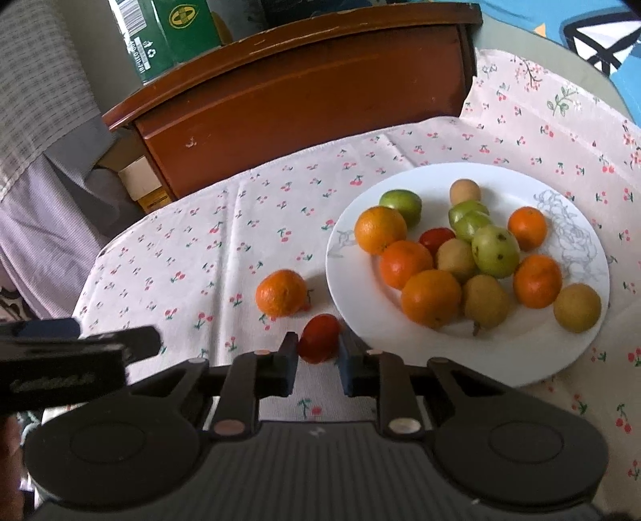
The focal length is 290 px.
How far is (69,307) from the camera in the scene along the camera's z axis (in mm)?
470

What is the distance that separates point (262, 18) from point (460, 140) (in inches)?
17.49

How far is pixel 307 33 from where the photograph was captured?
245 mm

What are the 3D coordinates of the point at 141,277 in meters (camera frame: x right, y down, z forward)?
(-0.190, 0.009, 0.284)

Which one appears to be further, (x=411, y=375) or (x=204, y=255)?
(x=204, y=255)

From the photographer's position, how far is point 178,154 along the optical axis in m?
0.339

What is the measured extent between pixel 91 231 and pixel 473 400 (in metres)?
0.601

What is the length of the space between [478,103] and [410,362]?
1.113 feet

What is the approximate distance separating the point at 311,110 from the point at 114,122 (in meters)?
0.252

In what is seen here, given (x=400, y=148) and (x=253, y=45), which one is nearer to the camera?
(x=253, y=45)

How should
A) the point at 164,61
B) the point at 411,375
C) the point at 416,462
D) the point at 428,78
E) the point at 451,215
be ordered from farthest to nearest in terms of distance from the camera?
the point at 428,78 → the point at 164,61 → the point at 451,215 → the point at 411,375 → the point at 416,462

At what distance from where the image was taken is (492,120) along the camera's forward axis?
283 mm

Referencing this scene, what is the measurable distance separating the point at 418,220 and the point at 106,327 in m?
0.302

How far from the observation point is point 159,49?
23.3cm

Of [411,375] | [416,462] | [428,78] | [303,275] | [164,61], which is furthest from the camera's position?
[428,78]

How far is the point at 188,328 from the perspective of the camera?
214mm

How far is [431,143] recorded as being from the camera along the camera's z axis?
0.996 ft

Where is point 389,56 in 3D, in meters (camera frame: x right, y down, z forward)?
(0.086, -0.250, 0.279)

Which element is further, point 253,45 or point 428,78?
point 428,78

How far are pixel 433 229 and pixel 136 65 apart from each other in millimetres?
366

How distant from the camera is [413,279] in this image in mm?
148

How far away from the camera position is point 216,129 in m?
0.324

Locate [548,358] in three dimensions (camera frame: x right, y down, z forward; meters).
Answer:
(0.118, 0.045, 0.112)
